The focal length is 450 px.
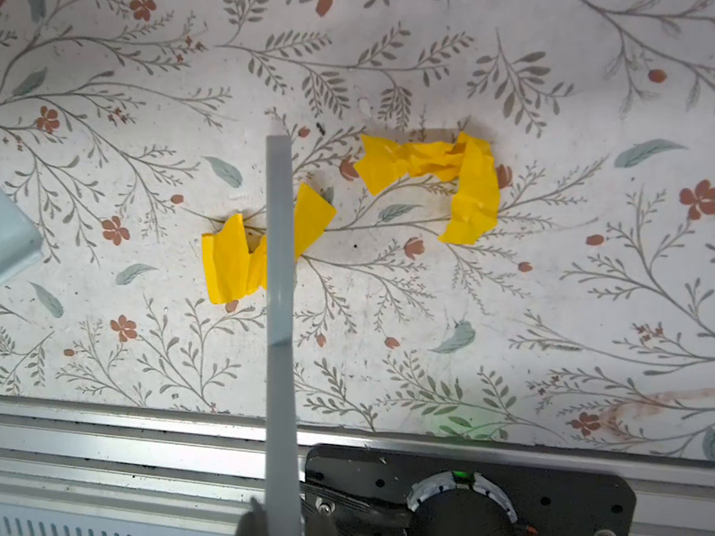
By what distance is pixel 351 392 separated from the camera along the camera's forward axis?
0.294 m

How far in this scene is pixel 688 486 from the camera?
305 mm

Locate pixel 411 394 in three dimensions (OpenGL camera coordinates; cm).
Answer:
(3.2, -7.5, -29.3)

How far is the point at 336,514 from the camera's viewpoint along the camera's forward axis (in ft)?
1.005

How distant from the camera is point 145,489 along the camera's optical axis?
0.318 metres

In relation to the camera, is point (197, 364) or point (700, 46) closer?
point (700, 46)

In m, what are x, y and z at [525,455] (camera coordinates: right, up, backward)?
(0.102, -0.111, -0.299)

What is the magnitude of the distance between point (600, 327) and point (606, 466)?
0.281 feet

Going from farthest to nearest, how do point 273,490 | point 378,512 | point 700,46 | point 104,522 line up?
point 104,522
point 378,512
point 700,46
point 273,490

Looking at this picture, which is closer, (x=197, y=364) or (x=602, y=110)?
(x=602, y=110)

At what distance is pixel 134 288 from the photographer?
0.281 meters

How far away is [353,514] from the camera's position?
30.5 centimetres

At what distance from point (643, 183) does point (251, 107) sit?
0.211 metres

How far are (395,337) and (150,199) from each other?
172mm

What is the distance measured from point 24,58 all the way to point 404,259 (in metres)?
0.255

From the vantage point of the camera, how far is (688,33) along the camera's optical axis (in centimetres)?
24.4

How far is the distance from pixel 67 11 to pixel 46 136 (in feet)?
0.228

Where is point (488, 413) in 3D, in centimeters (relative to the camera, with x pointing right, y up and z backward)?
(7.8, -8.6, -29.4)

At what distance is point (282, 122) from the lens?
0.256 meters

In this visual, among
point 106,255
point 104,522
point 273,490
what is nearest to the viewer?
point 273,490

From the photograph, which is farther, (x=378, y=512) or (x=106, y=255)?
(x=378, y=512)

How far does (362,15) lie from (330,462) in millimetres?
250

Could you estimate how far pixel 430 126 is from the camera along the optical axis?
0.256 m
